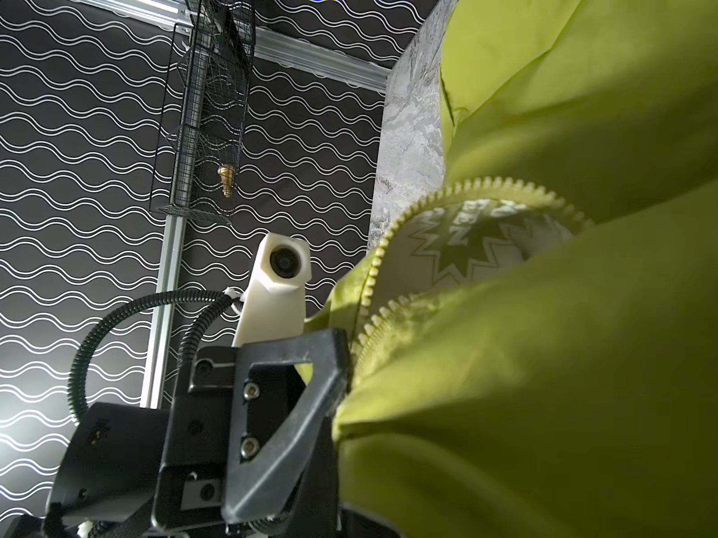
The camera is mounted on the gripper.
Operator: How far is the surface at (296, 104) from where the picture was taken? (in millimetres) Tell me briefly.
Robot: The surface at (296, 104) sits 660 millimetres from the camera.
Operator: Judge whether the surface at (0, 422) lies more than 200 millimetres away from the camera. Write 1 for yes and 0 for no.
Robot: 1
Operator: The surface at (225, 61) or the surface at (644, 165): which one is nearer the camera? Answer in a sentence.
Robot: When the surface at (225, 61) and the surface at (644, 165) are compared by distance to the camera, the closer is the surface at (644, 165).
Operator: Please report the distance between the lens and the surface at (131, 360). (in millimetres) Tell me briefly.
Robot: The surface at (131, 360) sits 558 millimetres from the camera.
